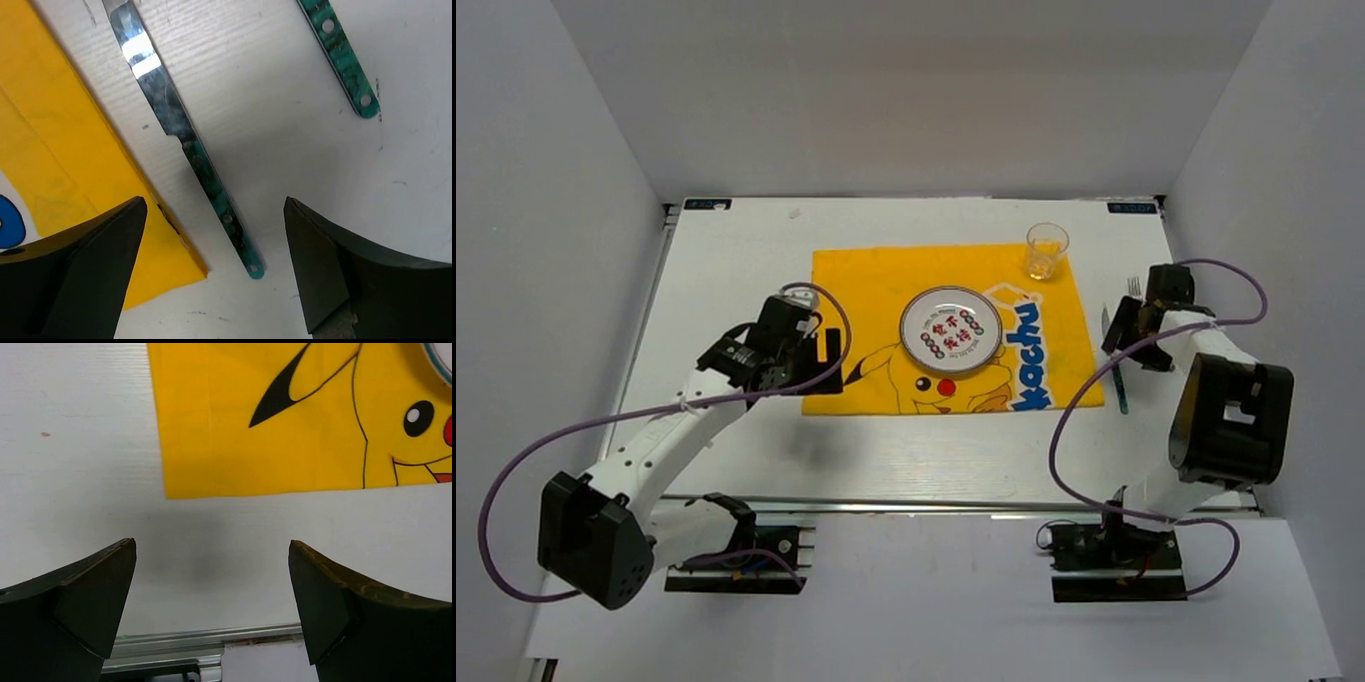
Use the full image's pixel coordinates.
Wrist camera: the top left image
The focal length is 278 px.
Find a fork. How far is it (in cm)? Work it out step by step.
Position in the image: (339, 56)
Edges: (329, 61), (352, 49)
Apparent size = sqrt((352 - 329)^2 + (61 - 49)^2) = 26 px
Real size: about 1.3 cm
Depth = focal length * real size / apparent size = 278 * 1.3 / 26 = 13.9 cm
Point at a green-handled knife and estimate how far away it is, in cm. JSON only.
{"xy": [191, 145], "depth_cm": 17.3}
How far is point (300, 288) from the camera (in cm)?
11.8
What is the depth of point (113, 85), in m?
0.164
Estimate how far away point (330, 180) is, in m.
0.184
